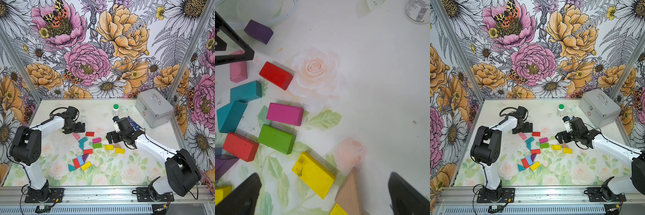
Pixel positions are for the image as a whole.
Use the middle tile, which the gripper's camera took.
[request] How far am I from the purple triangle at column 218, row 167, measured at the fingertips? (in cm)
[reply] Around 21.8 cm
